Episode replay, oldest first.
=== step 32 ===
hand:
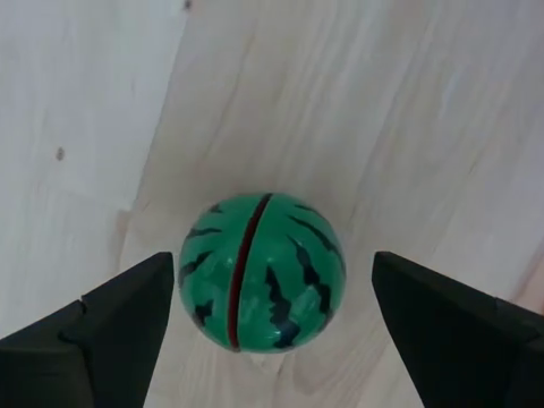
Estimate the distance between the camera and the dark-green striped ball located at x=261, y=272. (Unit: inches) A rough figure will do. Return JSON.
{"result_in": 5}

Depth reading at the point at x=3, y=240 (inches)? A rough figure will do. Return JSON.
{"result_in": 7}

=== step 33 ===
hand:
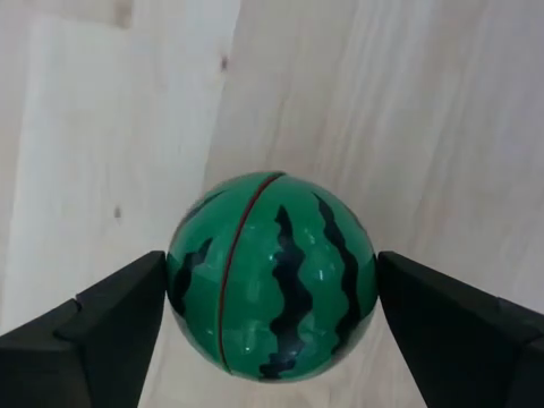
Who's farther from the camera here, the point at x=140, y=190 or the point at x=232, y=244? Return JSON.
{"result": "point at x=140, y=190"}

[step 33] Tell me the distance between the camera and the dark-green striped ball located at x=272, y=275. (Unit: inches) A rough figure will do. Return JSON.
{"result_in": 3}

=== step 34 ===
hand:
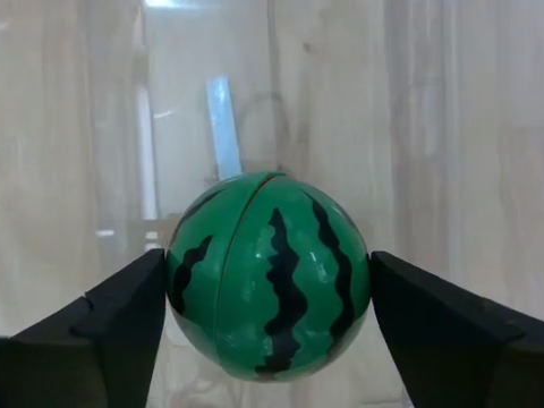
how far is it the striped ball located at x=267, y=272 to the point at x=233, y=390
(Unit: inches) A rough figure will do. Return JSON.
{"result_in": 4}

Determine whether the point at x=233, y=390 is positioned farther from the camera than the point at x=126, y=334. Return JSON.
{"result": true}

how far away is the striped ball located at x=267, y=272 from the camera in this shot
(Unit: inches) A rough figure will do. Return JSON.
{"result_in": 3}

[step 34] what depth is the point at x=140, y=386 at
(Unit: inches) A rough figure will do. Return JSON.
{"result_in": 3}

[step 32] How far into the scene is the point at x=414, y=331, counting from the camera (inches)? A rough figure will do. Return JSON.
{"result_in": 4}

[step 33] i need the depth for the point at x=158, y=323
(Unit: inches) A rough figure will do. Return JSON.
{"result_in": 4}

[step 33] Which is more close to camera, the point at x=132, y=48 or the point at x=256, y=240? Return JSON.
{"result": "point at x=256, y=240"}

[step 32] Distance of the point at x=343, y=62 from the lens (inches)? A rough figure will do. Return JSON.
{"result_in": 6}

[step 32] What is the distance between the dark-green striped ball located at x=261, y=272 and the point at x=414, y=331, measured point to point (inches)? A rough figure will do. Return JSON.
{"result_in": 2}

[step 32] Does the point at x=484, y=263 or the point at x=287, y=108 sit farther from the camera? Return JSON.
{"result": "point at x=484, y=263"}

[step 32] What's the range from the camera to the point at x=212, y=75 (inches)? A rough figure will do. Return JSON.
{"result_in": 6}

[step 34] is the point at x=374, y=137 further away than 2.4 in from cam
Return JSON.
{"result": true}

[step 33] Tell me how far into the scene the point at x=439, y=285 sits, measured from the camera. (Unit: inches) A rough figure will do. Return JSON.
{"result_in": 3}

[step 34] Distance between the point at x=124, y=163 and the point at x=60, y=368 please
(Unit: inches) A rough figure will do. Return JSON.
{"result_in": 4}

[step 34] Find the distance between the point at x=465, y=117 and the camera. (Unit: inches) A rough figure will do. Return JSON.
{"result_in": 6}

